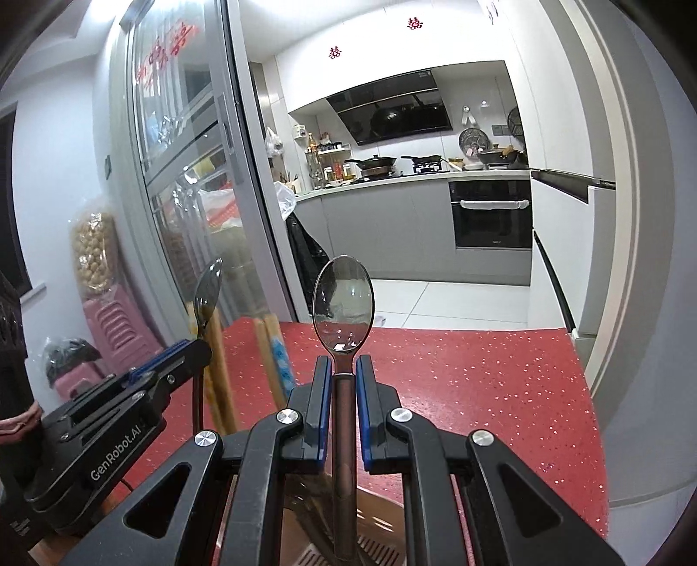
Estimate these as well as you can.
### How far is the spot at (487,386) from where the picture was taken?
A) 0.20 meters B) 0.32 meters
B)

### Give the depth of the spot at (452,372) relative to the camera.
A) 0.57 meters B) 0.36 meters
B)

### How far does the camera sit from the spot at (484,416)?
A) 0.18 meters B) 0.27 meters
B)

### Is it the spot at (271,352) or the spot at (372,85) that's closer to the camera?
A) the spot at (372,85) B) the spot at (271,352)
B)

